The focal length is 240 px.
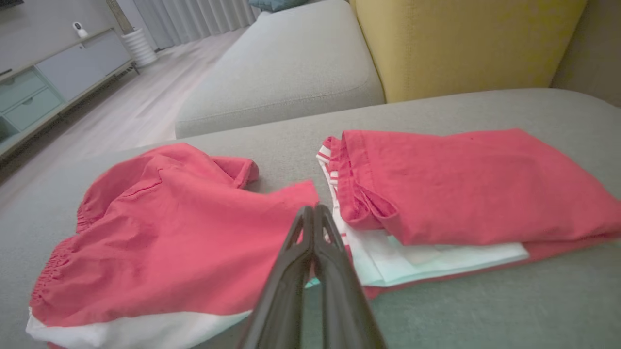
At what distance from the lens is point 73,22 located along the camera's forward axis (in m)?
2.260

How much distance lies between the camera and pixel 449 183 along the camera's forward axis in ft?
0.641

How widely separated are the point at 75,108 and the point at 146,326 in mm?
3234

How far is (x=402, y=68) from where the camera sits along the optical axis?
1.518ft

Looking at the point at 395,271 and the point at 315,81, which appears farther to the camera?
the point at 315,81

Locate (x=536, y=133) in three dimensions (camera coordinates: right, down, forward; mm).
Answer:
(262, -71, 268)

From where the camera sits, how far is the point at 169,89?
77.71 inches

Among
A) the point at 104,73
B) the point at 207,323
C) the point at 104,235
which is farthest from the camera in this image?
the point at 104,73

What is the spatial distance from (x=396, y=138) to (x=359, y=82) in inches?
15.34

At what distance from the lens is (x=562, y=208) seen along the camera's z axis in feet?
0.556

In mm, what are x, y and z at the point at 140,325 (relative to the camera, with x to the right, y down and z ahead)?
(-114, 88, 156)

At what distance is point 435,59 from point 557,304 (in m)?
0.417

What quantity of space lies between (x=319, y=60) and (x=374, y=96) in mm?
180

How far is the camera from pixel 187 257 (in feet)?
0.647

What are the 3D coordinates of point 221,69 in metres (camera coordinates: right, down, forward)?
(-0.283, -0.397, 0.750)

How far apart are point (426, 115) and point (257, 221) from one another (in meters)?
0.289

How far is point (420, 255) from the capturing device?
0.585 ft

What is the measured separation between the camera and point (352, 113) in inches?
15.49

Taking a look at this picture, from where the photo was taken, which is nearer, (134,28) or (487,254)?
(487,254)

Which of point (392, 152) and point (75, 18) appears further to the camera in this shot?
point (75, 18)

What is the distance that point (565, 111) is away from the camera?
0.296 meters

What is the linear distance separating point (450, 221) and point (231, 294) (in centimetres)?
16.4

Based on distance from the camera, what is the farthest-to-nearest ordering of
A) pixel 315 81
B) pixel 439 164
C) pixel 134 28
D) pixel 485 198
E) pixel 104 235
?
1. pixel 134 28
2. pixel 315 81
3. pixel 104 235
4. pixel 439 164
5. pixel 485 198
